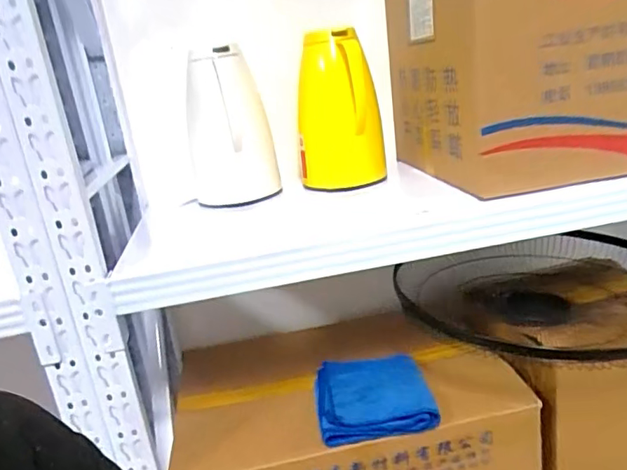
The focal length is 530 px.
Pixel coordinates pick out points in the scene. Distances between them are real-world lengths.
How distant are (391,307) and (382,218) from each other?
205 mm

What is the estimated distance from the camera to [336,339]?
1188 millimetres

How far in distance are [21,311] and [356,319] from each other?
0.684 metres

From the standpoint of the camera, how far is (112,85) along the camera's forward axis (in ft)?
3.287

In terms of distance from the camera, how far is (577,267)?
1.124 metres

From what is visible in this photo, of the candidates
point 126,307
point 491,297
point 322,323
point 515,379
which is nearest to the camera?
point 126,307

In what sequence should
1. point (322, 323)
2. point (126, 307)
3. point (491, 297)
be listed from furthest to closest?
point (322, 323) → point (491, 297) → point (126, 307)

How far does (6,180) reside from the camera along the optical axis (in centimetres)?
62.9

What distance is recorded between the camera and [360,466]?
818 millimetres

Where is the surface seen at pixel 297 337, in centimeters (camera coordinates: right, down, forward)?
(-3.6, 23.2, 121.7)

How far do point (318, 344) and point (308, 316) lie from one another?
0.068m

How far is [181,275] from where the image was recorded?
0.686 metres

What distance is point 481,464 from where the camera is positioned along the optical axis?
853 millimetres

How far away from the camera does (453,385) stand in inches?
37.25

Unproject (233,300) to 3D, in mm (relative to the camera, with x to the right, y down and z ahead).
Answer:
(-185, 151, 1230)

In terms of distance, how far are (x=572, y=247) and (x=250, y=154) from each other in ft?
2.253

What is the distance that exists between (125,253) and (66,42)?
0.410 meters

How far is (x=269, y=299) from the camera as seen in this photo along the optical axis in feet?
3.970

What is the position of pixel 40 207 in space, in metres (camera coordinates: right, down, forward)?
(-0.331, -0.034, 0.647)

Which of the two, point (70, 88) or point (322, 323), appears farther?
point (322, 323)

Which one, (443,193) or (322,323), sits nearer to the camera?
(443,193)

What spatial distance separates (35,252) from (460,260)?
2.622ft

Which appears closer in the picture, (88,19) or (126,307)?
(126,307)
